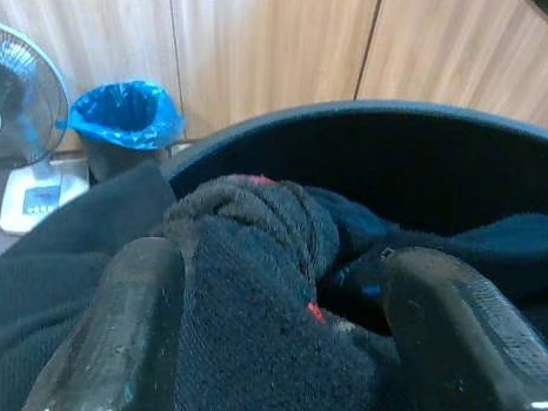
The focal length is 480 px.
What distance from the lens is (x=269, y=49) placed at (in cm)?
116.4

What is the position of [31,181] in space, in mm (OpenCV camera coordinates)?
(-588, -58, 1121)

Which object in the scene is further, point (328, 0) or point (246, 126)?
point (328, 0)

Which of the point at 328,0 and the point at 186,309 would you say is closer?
the point at 186,309

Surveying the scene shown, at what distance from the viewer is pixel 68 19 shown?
99.7 cm

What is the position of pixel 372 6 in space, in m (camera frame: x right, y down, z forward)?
(0.224, -0.459, 1.124)

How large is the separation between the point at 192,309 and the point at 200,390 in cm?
1.8

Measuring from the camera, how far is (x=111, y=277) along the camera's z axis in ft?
0.244

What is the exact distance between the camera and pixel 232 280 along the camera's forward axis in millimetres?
112

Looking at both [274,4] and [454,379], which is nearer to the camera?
[454,379]

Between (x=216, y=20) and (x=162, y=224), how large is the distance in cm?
102.2

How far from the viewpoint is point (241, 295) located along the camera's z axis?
0.362 ft

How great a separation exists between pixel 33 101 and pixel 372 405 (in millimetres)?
1003

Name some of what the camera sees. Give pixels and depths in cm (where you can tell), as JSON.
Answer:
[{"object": "bunched dark garment", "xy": [260, 283], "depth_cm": 11.3}, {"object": "blue-lined bin", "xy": [125, 120]}]

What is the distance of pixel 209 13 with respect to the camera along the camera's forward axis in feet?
3.474

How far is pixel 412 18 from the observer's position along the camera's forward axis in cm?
104.8

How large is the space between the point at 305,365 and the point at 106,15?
1077 millimetres

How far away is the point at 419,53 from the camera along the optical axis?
41.88 inches
